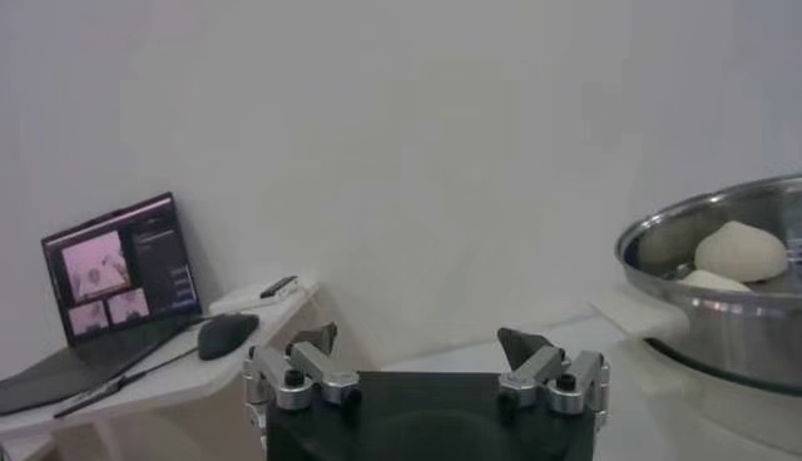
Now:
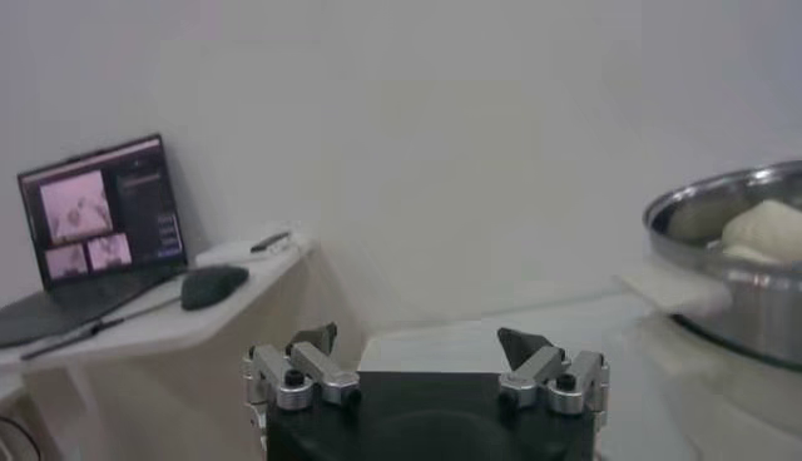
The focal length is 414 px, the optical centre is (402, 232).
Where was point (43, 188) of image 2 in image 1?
[65, 250]
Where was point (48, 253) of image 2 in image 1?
[71, 311]
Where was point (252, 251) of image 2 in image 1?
[262, 296]
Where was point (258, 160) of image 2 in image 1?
[263, 210]
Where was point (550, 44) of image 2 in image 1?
[525, 85]
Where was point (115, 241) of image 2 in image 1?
[134, 295]
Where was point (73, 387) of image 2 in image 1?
[98, 440]
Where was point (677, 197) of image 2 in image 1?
[646, 225]
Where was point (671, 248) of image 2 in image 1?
[638, 277]
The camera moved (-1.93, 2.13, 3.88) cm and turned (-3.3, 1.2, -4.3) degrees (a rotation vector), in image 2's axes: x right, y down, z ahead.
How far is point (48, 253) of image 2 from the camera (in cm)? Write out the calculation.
Same point in image 1: (71, 311)
Lens distortion: small
With the camera's turn undone = (71, 311) rotated by (3.3, -1.2, 4.3) degrees = (55, 262)
Shift in y = 262 − 253 = 9 px, too small to triangulate
Estimated depth ≈ 82.7 cm
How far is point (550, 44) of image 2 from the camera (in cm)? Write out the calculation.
Same point in image 1: (525, 85)
Lens distortion: small
With the camera's turn undone = (525, 85) rotated by (3.3, -1.2, 4.3) degrees = (530, 68)
Shift in y = 68 − 44 = 24 px
Pixels from centre = 68 − 232 = -164 px
Depth = (focal length × move down − pixels from centre × move ahead) / shift = (414 × 2.13 − (-164) × 3.88) / 24 = (881.82 − (-636.32)) / 24 = 1518.14 / 24 = 63.3 cm
